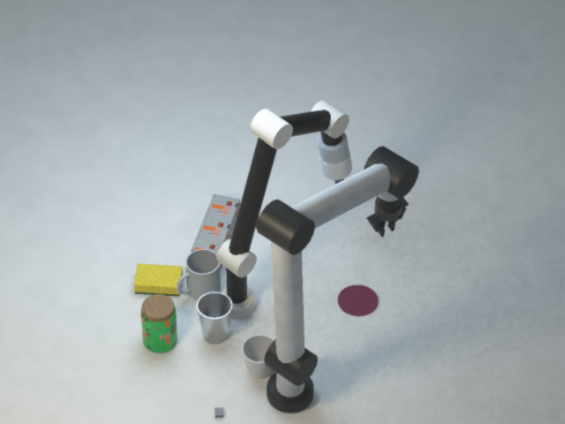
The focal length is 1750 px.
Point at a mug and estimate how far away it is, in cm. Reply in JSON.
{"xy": [200, 274], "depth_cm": 426.1}
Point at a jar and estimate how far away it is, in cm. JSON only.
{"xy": [159, 323], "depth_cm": 413.3}
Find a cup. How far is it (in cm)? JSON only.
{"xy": [257, 355], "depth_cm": 419.2}
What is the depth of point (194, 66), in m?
4.946
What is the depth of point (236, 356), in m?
4.210
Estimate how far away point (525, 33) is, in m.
5.065
